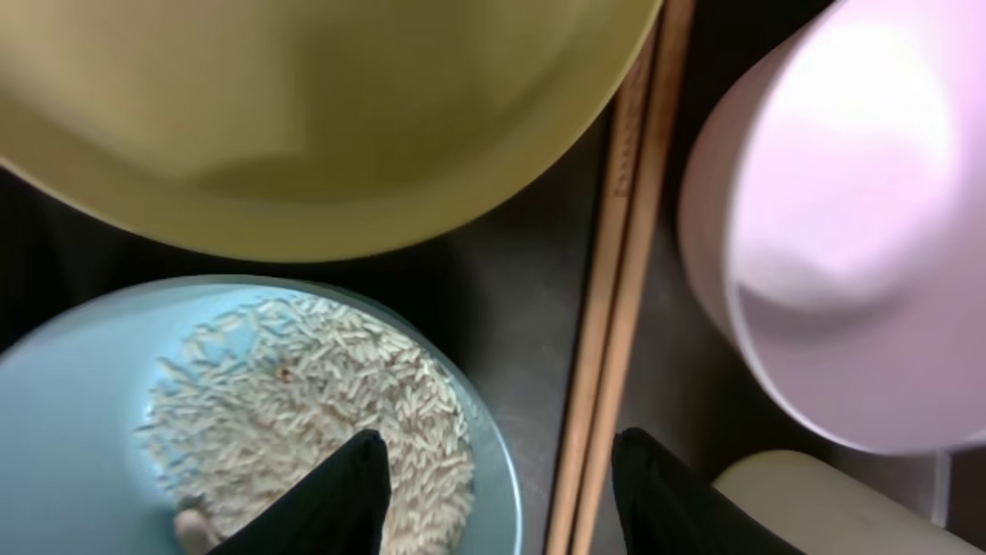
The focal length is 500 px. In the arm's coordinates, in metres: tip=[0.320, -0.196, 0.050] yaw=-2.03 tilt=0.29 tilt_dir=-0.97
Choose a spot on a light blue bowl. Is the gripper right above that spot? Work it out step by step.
Light blue bowl: at (87, 506)
Where the gripper would land: (466, 353)
Error right in the picture ~ -0.097 m
Error up in the picture ~ -0.030 m
Picture right, in the arm's axes = (cos(yaw), sin(yaw)) = (cos(-2.03), sin(-2.03)) = (-0.443, -0.896)
Picture up, in the arm's axes = (-sin(yaw), cos(yaw)) = (0.896, -0.443)
Move = error right * picture right + error up * picture up = -0.097 * (-0.443, -0.896) + (-0.030) * (0.896, -0.443) = (0.016, 0.100) m
Target = tip + move = (0.320, -0.196) + (0.016, 0.100) = (0.336, -0.096) m
Length of the move = sqrt(0.016**2 + 0.100**2) = 0.101 m
Lined up (within 0.02 m)? 0.101 >= 0.02, so no
